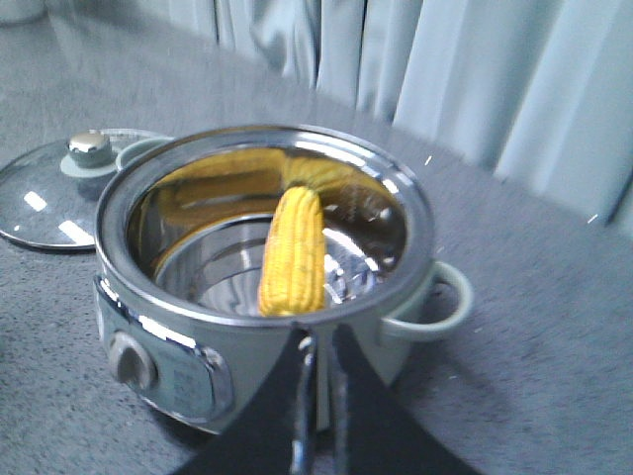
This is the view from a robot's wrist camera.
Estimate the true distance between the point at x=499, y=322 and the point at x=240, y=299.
24.2 centimeters
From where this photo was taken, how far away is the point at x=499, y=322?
45.6 centimeters
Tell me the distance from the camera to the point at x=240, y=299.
42.9 centimeters
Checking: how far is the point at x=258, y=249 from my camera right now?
46.4 centimeters
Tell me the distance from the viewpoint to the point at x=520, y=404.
38.9 centimeters
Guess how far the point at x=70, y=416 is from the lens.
35.7 centimeters
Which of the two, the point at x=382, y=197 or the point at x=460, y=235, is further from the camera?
The point at x=460, y=235
